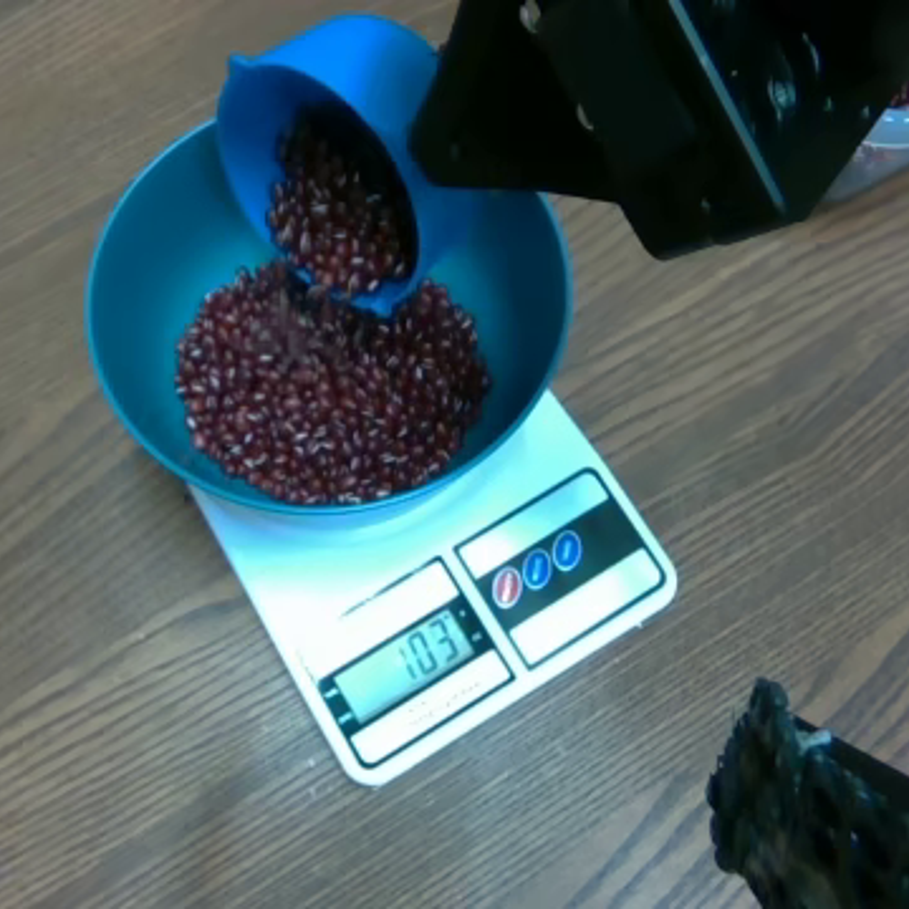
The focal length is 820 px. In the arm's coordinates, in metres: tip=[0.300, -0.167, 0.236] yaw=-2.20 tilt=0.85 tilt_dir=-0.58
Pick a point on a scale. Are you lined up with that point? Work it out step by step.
Scale: at (438, 602)
Going straight down, the gripper lands at: (376, 779)
Gap right in the picture ≈ 0.025 m
Gap up in the picture ≈ 0.065 m
Picture right, in the arm's axes = (cos(yaw), sin(yaw)) = (cos(-2.20), sin(-2.20)) = (-0.589, -0.808)
Picture up, in the arm's axes = (-sin(yaw), cos(yaw)) = (0.808, -0.589)
Move = gap right * picture right + gap up * picture up = 0.025 * (-0.589, -0.808) + 0.065 * (0.808, -0.589) = (0.038, -0.058) m
New position = tip + move = (0.300, -0.167) + (0.038, -0.058) = (0.338, -0.225) m
Length of the move = sqrt(0.038^2 + (-0.058)^2) = 0.069 m
Lined up (within 0.02 m)? 0.069 >= 0.02, so no
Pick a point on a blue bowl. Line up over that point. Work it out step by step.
Blue bowl: at (180, 238)
Going straight down, the gripper lands at: (376, 779)
Gap right in the picture ≈ -0.075 m
Gap up in the picture ≈ 0.196 m
Picture right, in the arm's axes = (cos(yaw), sin(yaw)) = (cos(-2.20), sin(-2.20)) = (-0.589, -0.808)
Picture up, in the arm's axes = (-sin(yaw), cos(yaw)) = (0.808, -0.589)
Move = gap right * picture right + gap up * picture up = -0.075 * (-0.589, -0.808) + 0.196 * (0.808, -0.589) = (0.203, -0.055) m
New position = tip + move = (0.300, -0.167) + (0.203, -0.055) = (0.503, -0.222) m
Length of the move = sqrt(0.203^2 + (-0.055)^2) = 0.210 m
Already lined up (within 0.02 m)? 0.210 >= 0.02, so no
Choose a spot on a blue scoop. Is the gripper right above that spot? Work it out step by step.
Blue scoop: at (359, 64)
Going straight down, the gripper lands at: (376, 779)
Gap right in the picture ≈ -0.001 m
Gap up in the picture ≈ 0.181 m
Picture right, in the arm's axes = (cos(yaw), sin(yaw)) = (cos(-2.20), sin(-2.20)) = (-0.589, -0.808)
Picture up, in the arm's axes = (-sin(yaw), cos(yaw)) = (0.808, -0.589)
Move = gap right * picture right + gap up * picture up = -0.001 * (-0.589, -0.808) + 0.181 * (0.808, -0.589) = (0.147, -0.106) m
New position = tip + move = (0.300, -0.167) + (0.147, -0.106) = (0.447, -0.273) m
Length of the move = sqrt(0.147^2 + (-0.106)^2) = 0.181 m
Lined up (within 0.02 m)? 0.181 >= 0.02, so no
